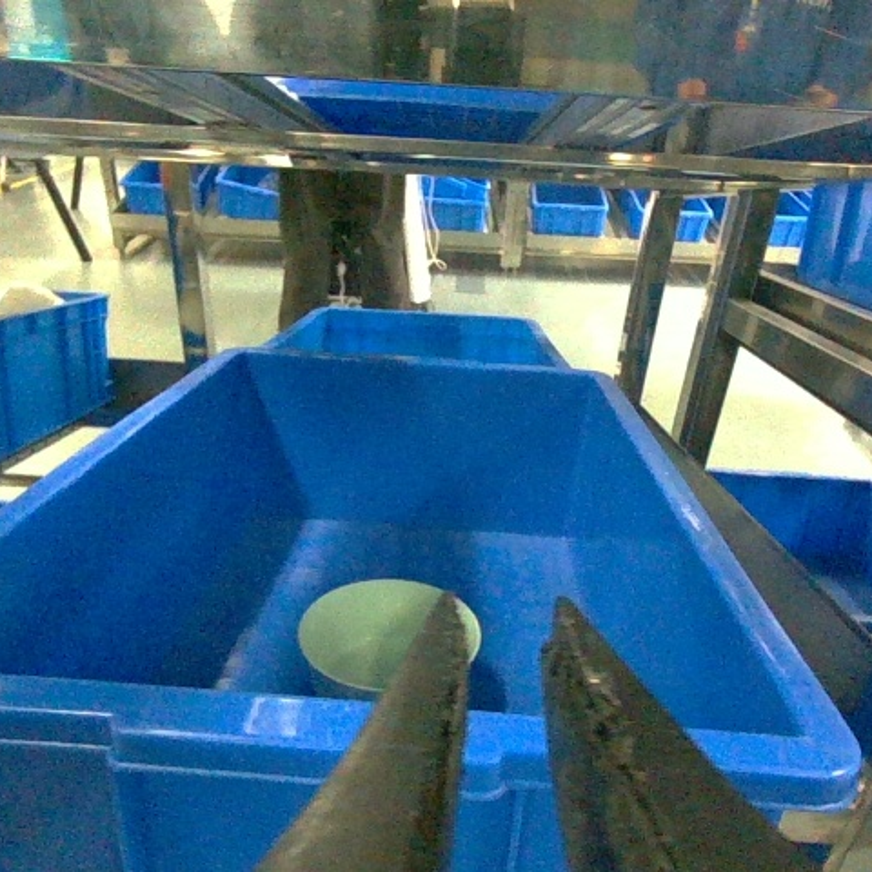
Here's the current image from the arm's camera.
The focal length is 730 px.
How far ahead of the fingertips is the large blue bin @ (117, 711), measured along the gripper's pointing direction?
A: 7.6 cm B: 11.6 cm
A
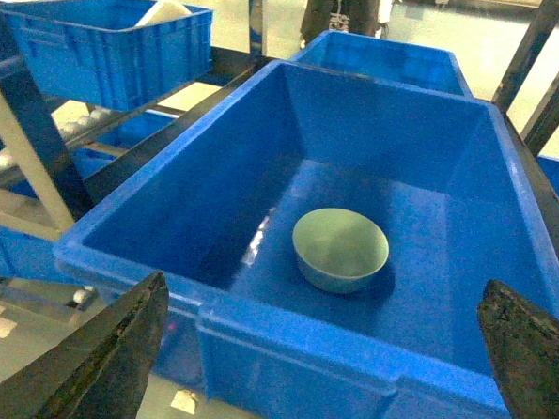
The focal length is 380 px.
How far ahead of the fingertips is the green bowl, measured along the gripper's pointing direction?
A: 63.3 cm B: 34.7 cm C: 210.8 cm D: 115.5 cm
B
